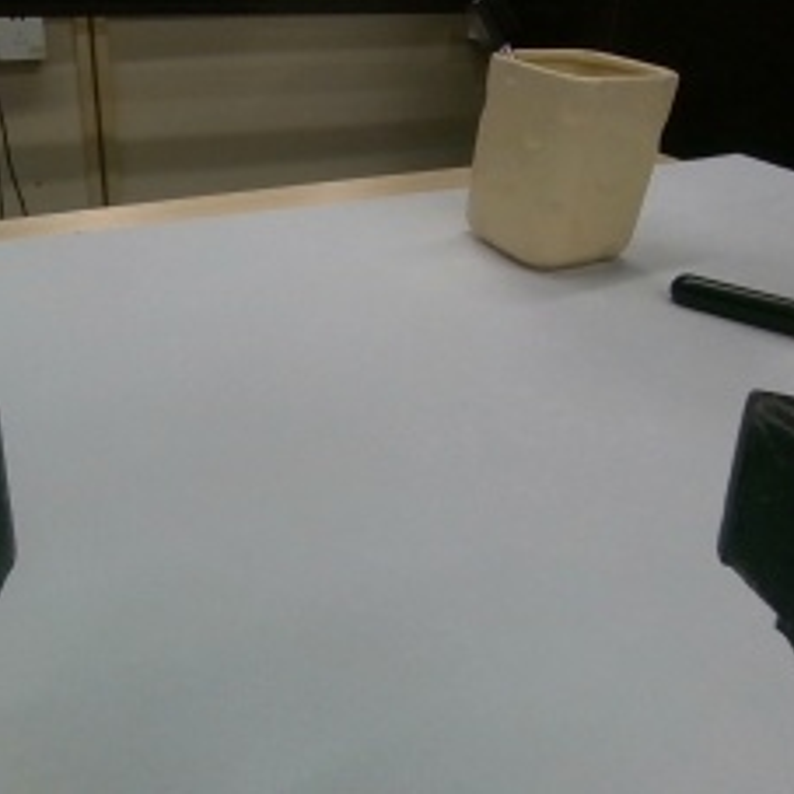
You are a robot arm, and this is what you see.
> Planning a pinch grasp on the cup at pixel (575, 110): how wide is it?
To fit around the cup at pixel (575, 110), the fingers should spread 9.7 centimetres.
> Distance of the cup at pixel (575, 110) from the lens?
The camera sees the cup at pixel (575, 110) at a depth of 38.9 centimetres.
